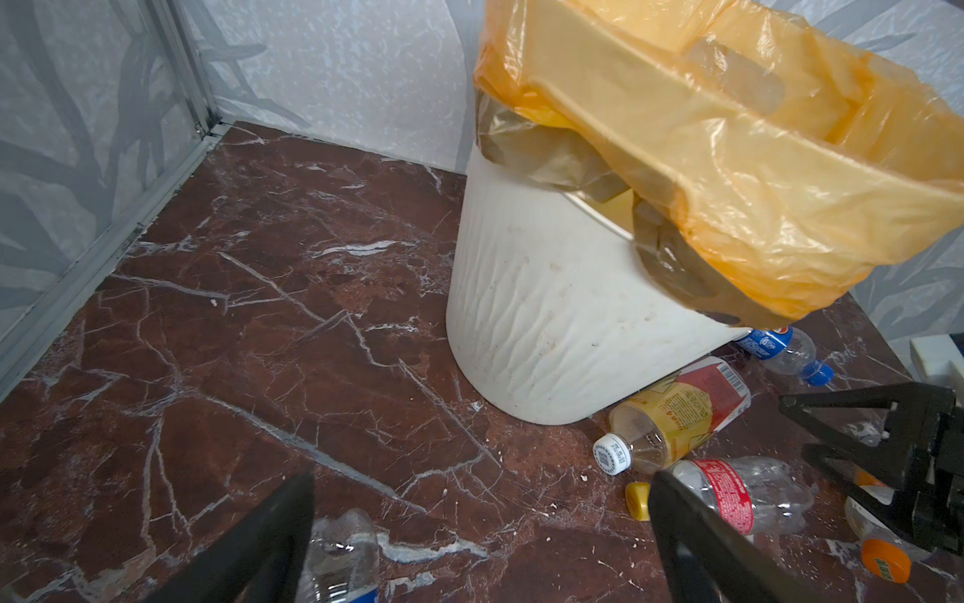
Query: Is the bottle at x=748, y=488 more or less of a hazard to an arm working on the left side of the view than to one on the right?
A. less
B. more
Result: A.
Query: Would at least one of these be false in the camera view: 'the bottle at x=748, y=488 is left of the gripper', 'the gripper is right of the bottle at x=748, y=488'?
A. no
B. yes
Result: B.
